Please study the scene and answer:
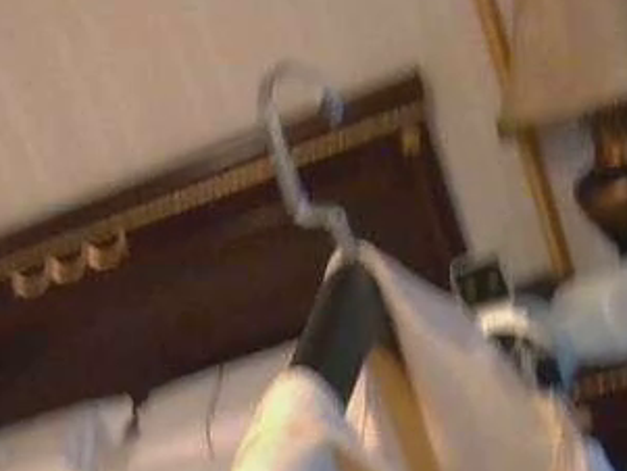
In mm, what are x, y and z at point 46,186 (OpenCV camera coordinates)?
(-700, -129, 2123)

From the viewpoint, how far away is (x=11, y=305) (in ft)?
7.013

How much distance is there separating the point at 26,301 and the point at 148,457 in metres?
0.667

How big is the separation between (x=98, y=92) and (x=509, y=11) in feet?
3.261

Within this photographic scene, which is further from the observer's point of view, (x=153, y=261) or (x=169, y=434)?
(x=153, y=261)

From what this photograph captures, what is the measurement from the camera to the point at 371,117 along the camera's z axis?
2005mm

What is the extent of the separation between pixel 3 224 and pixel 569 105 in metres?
1.414

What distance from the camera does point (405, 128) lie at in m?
2.009

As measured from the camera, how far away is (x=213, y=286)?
82.78 inches

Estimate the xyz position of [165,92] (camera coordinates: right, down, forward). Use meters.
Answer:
(-0.370, -0.352, 2.066)

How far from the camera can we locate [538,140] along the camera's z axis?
2032 mm

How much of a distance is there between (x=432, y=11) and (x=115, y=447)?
1298 mm

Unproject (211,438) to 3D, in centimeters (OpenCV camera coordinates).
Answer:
(-21.4, 42.7, 168.8)

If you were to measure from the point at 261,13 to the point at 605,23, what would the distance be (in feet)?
2.532

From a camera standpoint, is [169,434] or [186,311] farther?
[186,311]

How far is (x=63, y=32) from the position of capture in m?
2.052

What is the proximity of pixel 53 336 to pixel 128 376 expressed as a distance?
0.230m

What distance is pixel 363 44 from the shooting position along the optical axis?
6.651 ft

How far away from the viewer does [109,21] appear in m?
2.044

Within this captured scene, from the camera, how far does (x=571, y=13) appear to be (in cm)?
168.8
